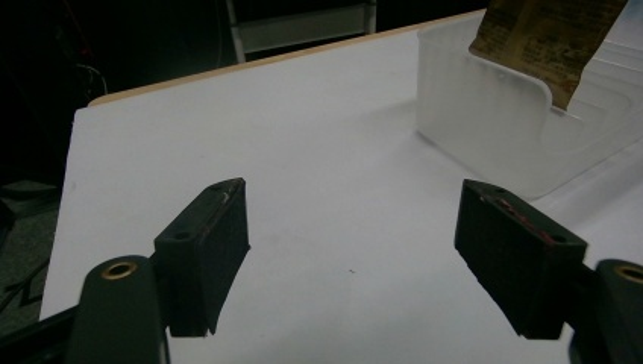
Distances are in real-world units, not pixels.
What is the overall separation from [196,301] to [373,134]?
27.7 cm

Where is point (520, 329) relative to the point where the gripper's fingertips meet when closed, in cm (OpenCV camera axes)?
(3.6, 2.6, -3.9)

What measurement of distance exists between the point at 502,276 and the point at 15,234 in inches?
63.36

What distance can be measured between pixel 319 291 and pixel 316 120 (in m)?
0.199

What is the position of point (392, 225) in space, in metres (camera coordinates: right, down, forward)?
(0.051, 0.031, 0.237)

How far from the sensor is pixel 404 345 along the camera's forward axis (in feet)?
0.574

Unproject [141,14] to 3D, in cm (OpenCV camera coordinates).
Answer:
(-81.5, -76.1, 147.8)

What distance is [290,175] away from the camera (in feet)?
0.935

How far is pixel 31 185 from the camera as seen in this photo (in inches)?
52.58

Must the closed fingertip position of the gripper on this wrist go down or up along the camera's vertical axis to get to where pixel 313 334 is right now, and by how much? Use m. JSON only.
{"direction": "down", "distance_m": 0.077}

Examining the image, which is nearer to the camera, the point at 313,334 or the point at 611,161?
the point at 313,334

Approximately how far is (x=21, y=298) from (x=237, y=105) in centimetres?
110.5

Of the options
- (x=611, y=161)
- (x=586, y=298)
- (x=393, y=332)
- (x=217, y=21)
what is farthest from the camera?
(x=217, y=21)

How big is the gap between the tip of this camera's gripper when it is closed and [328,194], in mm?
151

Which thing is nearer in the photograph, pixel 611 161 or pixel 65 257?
pixel 65 257

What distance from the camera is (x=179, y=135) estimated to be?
34.0 cm

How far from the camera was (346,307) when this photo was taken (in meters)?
0.193

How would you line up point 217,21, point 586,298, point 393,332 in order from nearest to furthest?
point 586,298
point 393,332
point 217,21

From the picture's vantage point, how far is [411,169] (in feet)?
0.929

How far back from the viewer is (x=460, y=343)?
17.4 centimetres

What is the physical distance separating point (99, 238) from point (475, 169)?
0.973 ft

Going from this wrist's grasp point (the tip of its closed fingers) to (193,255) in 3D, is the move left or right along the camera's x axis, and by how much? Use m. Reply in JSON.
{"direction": "left", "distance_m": 0.036}

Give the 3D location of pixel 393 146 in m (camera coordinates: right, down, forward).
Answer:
(0.067, -0.034, 0.309)

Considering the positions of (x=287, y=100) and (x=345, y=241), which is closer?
(x=345, y=241)

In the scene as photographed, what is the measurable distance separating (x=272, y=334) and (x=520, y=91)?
21.1cm

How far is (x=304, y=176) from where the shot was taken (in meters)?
0.282

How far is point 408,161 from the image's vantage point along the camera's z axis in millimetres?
292
